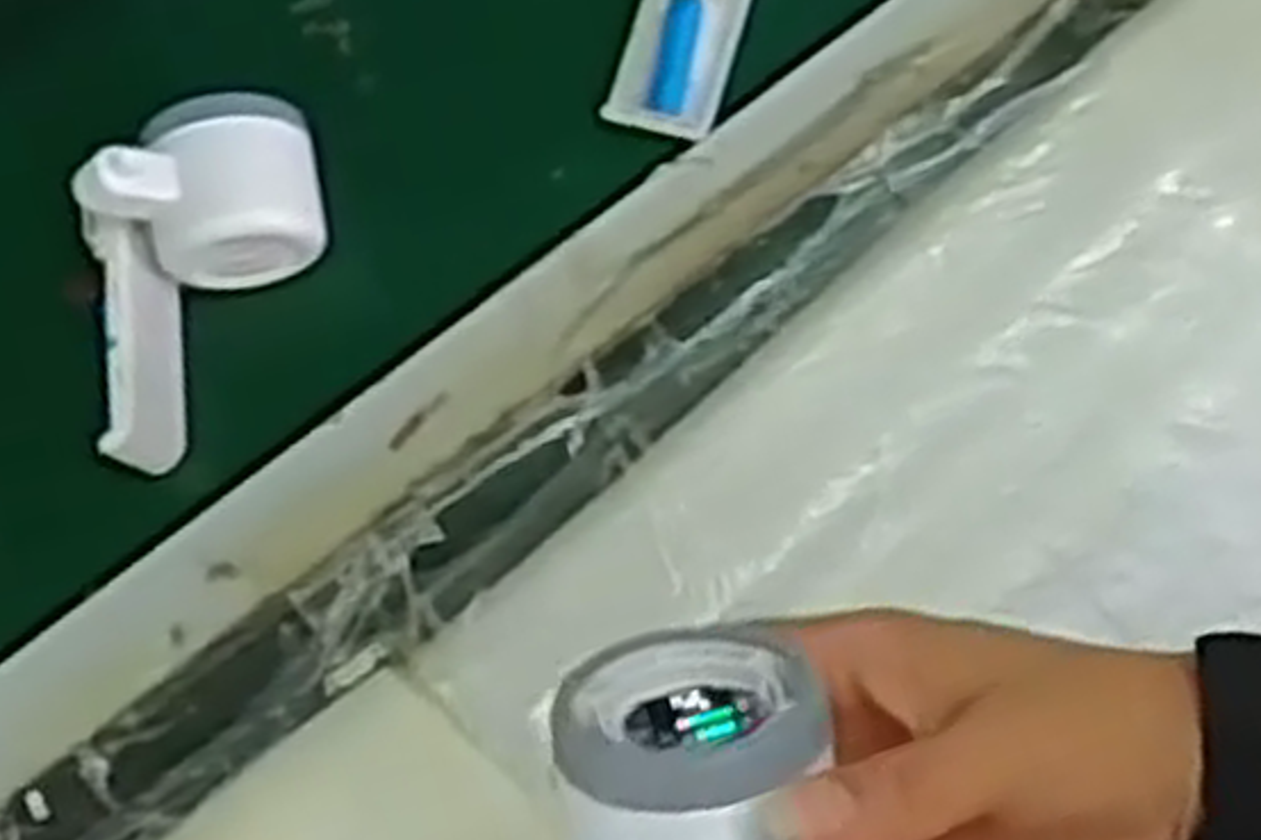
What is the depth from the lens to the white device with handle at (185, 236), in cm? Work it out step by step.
Opposite edges: (175, 105), (175, 470)
Physical size across the view ≈ 13.0 cm
Size in pixels = 470 − 105 = 365 px
Focal length ≈ 1800 px
Depth = focal length × physical size / size in pixels = 1800 × 13.0 / 365 = 64.1 cm
